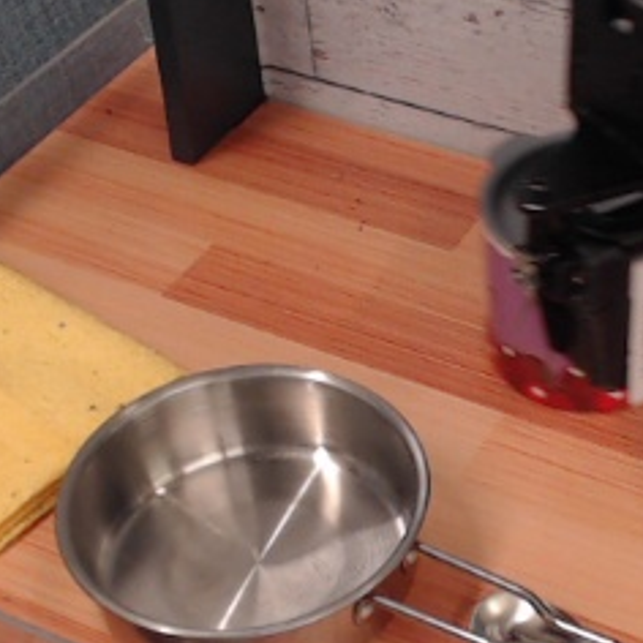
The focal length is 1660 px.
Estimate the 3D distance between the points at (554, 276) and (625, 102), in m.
0.05
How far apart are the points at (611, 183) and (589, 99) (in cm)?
3.5
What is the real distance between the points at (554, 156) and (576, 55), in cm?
3.4
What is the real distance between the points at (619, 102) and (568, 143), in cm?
1.7
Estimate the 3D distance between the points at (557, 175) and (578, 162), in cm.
0.9
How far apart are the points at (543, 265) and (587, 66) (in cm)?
5.5
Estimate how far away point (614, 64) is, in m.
0.42
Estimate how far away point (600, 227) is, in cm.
42.7
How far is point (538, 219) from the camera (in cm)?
41.4
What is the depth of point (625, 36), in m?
0.41
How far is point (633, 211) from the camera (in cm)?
43.3
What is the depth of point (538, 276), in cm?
42.3
